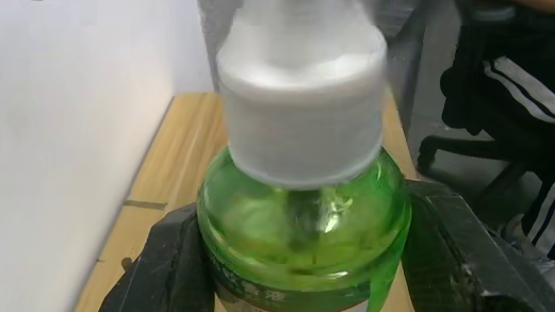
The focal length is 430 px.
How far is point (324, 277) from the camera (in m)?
0.071
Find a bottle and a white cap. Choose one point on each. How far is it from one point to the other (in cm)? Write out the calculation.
Bottle: pixel (304, 202), depth ≈ 7.0 cm
White cap: pixel (302, 59), depth ≈ 6.0 cm
Difference in the image plane ≈ 2.1 cm
Depth difference = 7.0 − 6.0 = 1.0 cm
Straight-line distance = √(difference in the image plane² + depth difference²) = √(2.1² + 1.0²) = 2.3 cm
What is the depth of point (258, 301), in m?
0.076
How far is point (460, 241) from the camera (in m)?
0.068
